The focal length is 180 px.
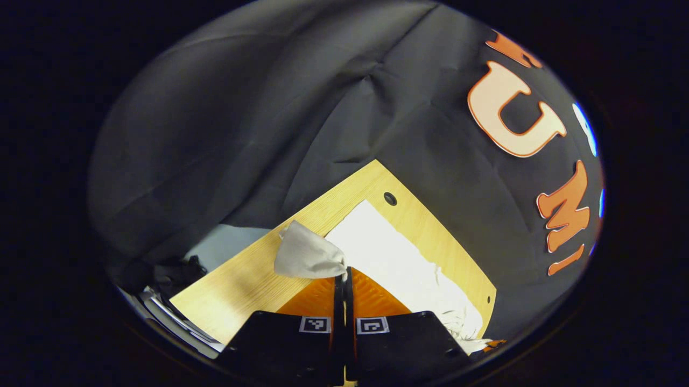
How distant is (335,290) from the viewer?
0.324 ft

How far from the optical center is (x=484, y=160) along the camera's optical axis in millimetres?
392

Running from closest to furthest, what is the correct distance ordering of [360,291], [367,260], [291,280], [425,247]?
[360,291]
[291,280]
[367,260]
[425,247]

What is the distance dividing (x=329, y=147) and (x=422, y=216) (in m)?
0.41

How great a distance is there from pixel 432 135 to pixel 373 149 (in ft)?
0.69

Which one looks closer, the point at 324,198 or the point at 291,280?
the point at 291,280

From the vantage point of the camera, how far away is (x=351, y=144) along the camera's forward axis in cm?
51.6

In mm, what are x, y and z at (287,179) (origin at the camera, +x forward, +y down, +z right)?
(626, -70, -217)

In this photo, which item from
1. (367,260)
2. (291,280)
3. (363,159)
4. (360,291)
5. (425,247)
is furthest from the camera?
(363,159)

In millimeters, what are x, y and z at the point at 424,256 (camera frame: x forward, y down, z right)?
(430, 197, 231)

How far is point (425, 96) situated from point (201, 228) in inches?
46.67

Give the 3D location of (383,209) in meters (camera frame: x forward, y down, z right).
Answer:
(0.461, 0.043, 0.108)

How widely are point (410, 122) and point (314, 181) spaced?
407mm

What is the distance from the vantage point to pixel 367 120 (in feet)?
1.64

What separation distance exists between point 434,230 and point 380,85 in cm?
59.3

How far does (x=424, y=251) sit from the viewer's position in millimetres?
443

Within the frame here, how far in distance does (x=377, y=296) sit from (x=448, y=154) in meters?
0.53

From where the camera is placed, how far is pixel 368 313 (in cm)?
7.2

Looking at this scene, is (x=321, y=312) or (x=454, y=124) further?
(x=454, y=124)

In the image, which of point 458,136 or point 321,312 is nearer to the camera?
point 321,312

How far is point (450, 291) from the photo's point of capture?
39.1 cm

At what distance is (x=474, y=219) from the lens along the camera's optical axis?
51.0 cm

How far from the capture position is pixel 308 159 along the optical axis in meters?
0.55
